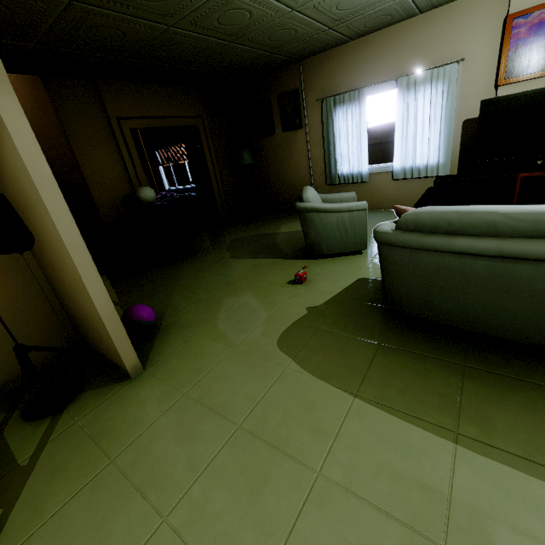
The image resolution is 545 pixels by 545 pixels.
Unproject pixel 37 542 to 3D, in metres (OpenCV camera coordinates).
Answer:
(-1.03, 1.19, 1.20)

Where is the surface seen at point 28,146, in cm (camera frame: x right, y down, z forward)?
(-130, -67, 145)

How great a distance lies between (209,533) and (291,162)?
6.07 m

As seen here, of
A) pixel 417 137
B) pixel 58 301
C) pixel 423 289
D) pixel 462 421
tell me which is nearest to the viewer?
pixel 462 421

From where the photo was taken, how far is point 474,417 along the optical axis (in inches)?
54.4

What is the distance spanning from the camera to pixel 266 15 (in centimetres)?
315

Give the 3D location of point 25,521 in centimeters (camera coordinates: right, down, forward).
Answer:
(-117, 118, 129)

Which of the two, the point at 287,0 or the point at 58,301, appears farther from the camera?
the point at 287,0

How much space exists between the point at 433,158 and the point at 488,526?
4.84m

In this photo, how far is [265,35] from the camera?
367 cm

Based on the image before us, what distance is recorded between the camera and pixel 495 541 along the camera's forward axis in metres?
0.97

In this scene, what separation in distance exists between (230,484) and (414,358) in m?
1.32

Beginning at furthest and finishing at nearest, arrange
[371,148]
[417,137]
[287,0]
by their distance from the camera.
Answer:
1. [371,148]
2. [417,137]
3. [287,0]

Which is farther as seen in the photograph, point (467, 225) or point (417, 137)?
point (417, 137)

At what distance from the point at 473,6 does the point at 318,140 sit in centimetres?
271

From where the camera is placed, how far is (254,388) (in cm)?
179

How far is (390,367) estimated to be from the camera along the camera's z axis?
176 cm

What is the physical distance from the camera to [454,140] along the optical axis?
169 inches

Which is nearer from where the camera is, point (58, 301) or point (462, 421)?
point (462, 421)

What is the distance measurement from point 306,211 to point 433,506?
9.07 ft

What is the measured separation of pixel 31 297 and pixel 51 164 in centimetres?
363

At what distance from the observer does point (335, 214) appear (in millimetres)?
3260

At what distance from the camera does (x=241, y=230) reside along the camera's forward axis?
5668 millimetres
